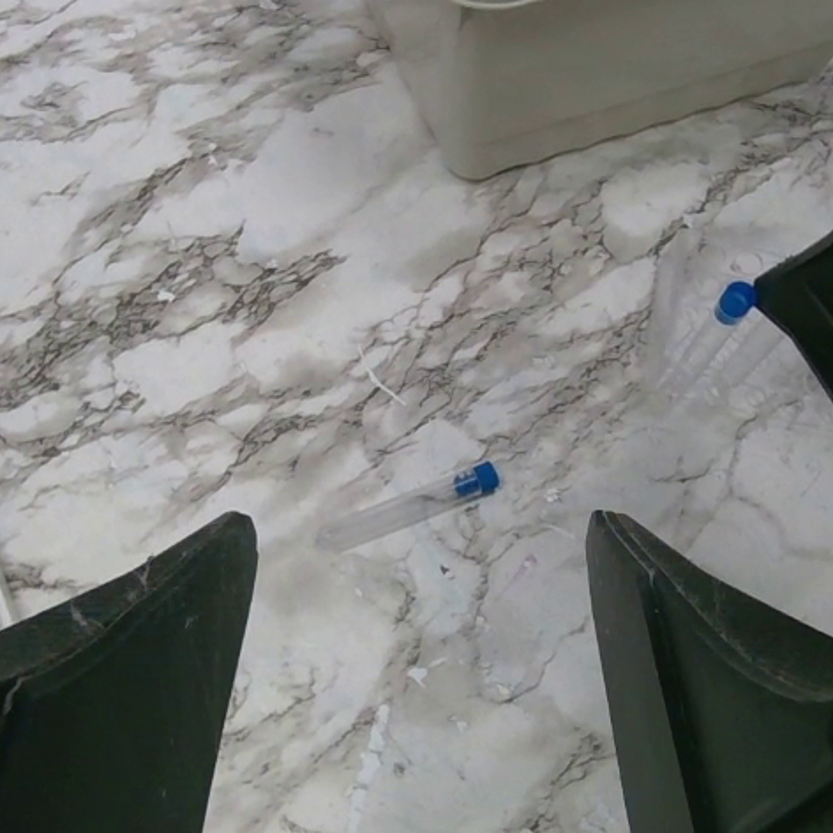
The fingertips would draw level with the loose tube after a forward move of 116 millimetres.
The lateral shift required before the jaws line up with the loose tube is 18 millimetres left.
